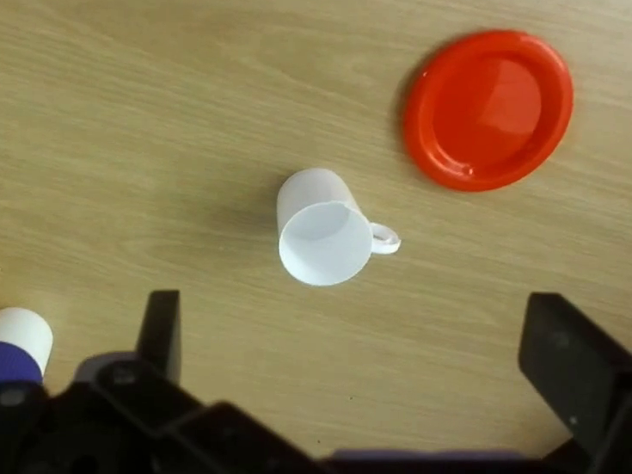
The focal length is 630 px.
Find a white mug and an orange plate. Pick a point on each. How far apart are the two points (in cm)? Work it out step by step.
White mug: pixel (331, 240), depth: about 49.6 cm
Orange plate: pixel (492, 94), depth: about 51.9 cm
Gap in the image plane: about 18.1 cm
Depth gap = 51.9 - 49.6 = 2.3 cm
Total distance = sqrt(gap in the image plane^2 + depth gap^2) = sqrt(18.1^2 + 2.3^2) = 18.2 cm
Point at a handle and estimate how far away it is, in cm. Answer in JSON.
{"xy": [385, 237], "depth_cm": 52.8}
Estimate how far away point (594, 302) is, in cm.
61.9
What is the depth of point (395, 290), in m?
0.611
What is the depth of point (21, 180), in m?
0.554
